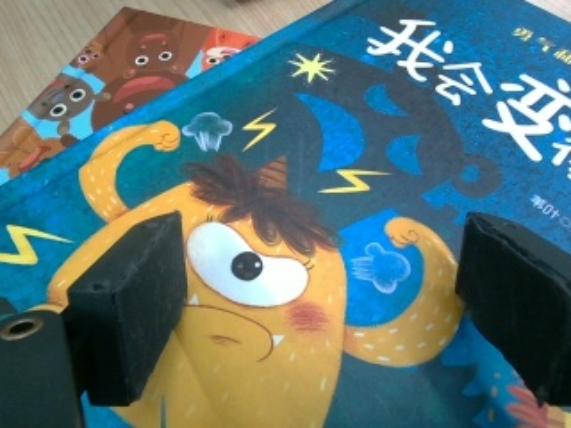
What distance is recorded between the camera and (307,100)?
138mm

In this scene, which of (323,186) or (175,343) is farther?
(323,186)

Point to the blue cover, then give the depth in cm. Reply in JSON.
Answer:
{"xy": [448, 134], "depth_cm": 13.0}

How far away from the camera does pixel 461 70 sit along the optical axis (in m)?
0.14

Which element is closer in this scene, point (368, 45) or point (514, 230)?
point (514, 230)

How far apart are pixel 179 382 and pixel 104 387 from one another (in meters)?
0.03

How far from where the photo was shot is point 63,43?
20.1 centimetres

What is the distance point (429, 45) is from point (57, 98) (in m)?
0.15

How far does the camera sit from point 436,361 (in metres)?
0.09

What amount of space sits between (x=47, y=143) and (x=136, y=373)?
11.0cm

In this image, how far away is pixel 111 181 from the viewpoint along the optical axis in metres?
0.12

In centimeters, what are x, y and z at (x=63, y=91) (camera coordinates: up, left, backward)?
(4.8, 8.8, -15.4)

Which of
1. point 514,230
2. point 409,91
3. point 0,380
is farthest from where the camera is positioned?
point 409,91

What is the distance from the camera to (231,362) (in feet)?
0.31

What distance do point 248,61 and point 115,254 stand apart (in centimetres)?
10.4

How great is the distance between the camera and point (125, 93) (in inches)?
5.99

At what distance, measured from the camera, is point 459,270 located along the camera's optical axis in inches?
3.81

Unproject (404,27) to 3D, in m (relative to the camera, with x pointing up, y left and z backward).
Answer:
(0.077, -0.049, -0.158)
